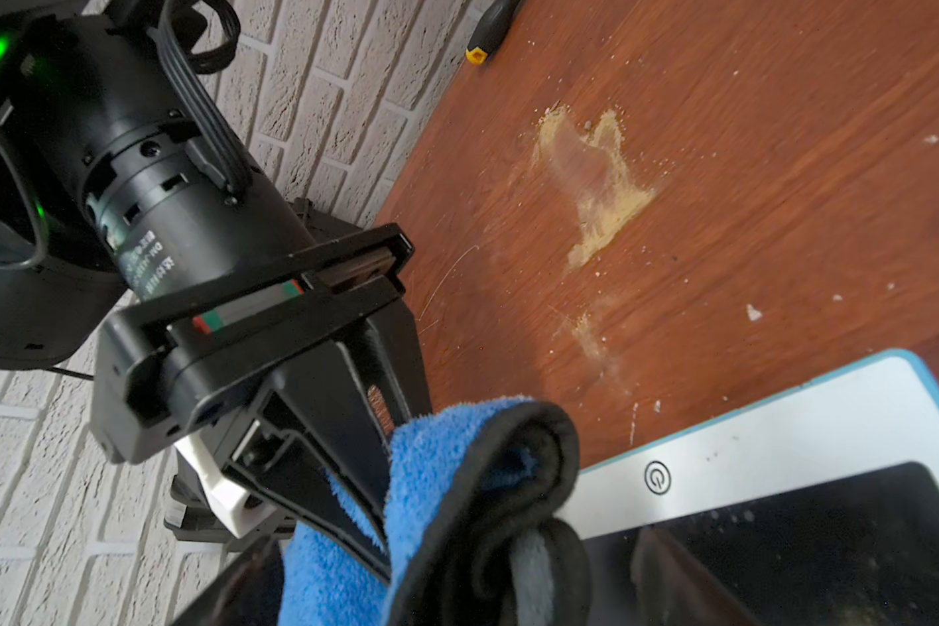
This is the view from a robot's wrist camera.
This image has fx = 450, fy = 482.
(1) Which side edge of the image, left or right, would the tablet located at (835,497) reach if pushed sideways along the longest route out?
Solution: left
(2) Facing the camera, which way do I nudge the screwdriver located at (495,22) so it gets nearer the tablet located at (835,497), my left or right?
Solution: left
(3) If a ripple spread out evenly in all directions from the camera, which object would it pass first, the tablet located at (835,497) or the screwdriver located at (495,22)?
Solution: the tablet
